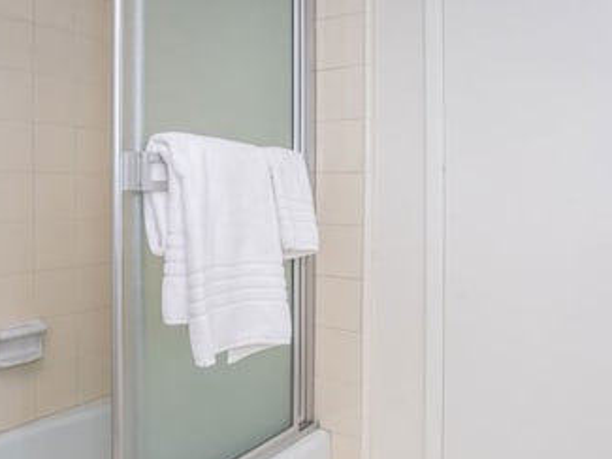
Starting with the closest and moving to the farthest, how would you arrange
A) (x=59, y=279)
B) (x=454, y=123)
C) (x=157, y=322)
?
(x=157, y=322), (x=454, y=123), (x=59, y=279)

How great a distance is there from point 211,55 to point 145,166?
39cm

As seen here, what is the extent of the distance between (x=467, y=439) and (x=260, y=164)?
931 mm

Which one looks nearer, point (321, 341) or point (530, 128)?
point (530, 128)

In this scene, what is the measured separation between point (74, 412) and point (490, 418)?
1.30 meters

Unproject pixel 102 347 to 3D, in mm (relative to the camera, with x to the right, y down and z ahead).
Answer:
(-732, 417, 2047)

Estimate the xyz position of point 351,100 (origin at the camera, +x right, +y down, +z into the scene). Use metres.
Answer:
(0.13, -0.39, 1.75)

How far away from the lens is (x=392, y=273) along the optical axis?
1731mm

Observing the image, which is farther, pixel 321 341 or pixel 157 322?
pixel 321 341

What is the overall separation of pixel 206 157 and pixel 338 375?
35.8 inches

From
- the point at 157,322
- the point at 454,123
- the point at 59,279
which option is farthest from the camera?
the point at 59,279

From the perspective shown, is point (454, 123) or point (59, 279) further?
point (59, 279)

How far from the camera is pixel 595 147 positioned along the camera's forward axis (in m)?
1.45

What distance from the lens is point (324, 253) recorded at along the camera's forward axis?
5.98 ft

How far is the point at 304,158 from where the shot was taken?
1.75m

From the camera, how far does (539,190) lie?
1514 millimetres

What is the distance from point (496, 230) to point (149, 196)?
2.98ft

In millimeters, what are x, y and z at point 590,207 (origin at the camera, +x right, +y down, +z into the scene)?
(674, -58, 1465)

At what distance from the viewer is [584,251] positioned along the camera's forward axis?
1479mm

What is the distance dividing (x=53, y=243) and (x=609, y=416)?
5.43ft

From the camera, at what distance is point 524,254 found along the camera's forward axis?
5.06 ft

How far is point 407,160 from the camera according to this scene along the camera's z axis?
5.53 ft

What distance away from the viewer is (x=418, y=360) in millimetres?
1704
